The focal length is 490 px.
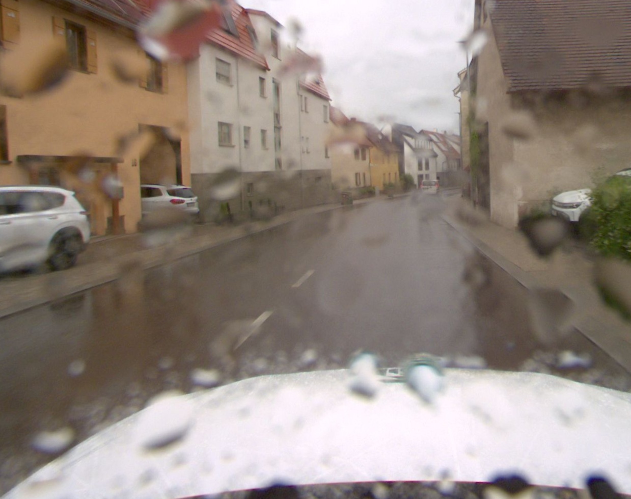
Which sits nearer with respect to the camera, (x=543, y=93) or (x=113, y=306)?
(x=543, y=93)

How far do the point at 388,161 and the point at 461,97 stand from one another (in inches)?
822

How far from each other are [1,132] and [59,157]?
4.66 ft

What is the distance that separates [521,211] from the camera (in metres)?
13.8

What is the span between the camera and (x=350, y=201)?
132ft

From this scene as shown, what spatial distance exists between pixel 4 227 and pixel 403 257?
7.19 metres

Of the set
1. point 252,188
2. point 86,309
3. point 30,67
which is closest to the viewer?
point 86,309

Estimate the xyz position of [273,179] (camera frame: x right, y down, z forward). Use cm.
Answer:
(-224, -401, 2880)

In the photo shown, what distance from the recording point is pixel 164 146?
68.7 ft

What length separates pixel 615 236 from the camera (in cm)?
688

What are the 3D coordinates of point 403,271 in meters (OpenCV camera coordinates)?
(1.62, 0.37, 8.77)

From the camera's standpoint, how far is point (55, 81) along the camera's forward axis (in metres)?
14.5

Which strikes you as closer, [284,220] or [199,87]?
[199,87]

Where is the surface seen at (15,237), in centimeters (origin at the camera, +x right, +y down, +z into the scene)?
(-516, -29, 971)

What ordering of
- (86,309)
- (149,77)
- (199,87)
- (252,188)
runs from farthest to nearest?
(252,188) > (199,87) > (149,77) > (86,309)

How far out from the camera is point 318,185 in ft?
124

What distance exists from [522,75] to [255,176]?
16.4 meters

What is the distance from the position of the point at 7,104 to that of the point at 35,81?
110 cm

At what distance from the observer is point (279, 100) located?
99.0ft

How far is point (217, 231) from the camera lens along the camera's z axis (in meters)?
19.0

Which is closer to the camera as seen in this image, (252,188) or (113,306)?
(113,306)

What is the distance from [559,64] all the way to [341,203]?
30.2 meters

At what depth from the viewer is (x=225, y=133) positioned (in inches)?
956
